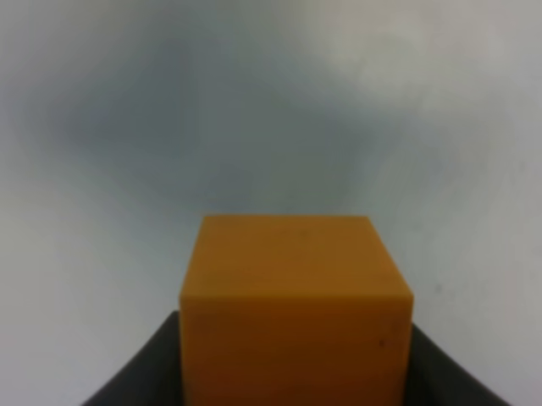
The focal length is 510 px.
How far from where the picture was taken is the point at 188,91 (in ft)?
0.583

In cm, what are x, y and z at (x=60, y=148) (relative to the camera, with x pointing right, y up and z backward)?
(-7.6, 1.9, -18.8)

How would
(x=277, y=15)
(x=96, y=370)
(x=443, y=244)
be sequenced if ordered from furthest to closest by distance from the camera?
(x=96, y=370) → (x=443, y=244) → (x=277, y=15)

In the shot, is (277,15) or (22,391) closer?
(277,15)

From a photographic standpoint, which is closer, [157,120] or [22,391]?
[157,120]

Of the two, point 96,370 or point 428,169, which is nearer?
point 428,169

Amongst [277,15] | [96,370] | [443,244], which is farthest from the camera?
[96,370]

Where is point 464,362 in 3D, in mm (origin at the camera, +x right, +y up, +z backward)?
(81, -68, -218)

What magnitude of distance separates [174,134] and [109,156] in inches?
1.02

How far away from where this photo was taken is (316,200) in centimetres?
19.2

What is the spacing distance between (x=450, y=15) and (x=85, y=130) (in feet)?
0.420

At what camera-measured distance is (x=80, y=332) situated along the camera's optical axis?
8.80 inches

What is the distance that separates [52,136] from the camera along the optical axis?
0.186 m

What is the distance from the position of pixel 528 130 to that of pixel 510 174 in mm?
16

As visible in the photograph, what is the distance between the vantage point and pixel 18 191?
0.644ft

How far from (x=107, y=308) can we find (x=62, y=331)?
0.99 inches

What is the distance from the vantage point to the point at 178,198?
0.637ft

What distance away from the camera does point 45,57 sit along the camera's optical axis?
0.573ft

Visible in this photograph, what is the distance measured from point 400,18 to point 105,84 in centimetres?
10.0

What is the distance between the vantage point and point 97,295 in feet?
0.704

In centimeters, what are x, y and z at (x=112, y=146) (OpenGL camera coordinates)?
(-5.7, 1.9, -18.7)

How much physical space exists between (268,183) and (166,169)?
38 mm

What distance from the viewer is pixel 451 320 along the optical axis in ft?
0.685
